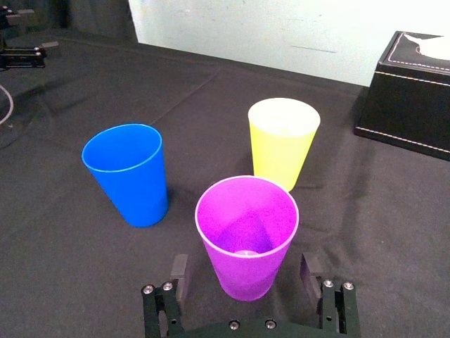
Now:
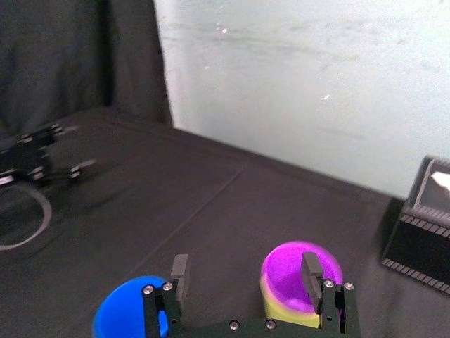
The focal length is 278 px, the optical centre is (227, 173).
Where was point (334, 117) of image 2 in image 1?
[306, 32]
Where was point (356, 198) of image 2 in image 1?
[330, 89]
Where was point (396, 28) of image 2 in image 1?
out of view
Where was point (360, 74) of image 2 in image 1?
out of view
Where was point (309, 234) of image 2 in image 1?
hidden
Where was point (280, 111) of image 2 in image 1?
[251, 30]
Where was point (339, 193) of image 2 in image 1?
[313, 86]
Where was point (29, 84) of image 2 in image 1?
out of view
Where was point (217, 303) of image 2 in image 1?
[201, 172]
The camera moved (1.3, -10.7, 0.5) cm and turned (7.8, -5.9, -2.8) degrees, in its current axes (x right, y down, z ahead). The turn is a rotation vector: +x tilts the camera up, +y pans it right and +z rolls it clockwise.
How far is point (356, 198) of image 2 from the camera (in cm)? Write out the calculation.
In image 1: (330, 89)
Lens distortion: small
Without the rotation = (330, 89) rotated by (-7.8, 5.9, 2.8) degrees = (363, 132)
Parallax in y = 132 - 198 = -66 px
Pixels from centre = 132 - 173 = -41 px
Depth = (focal length · move down - pixels from centre · move ahead) / parallax = (278 · (-10.7) - (-41) · 0.5) / (-66) = (-2974.6 - (-20.5)) / (-66) = -2954.1 / (-66) = 44.8 cm
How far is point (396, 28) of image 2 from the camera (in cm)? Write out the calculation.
In image 1: out of view, so can't triangulate
Depth by eye ≈ 54.3 cm
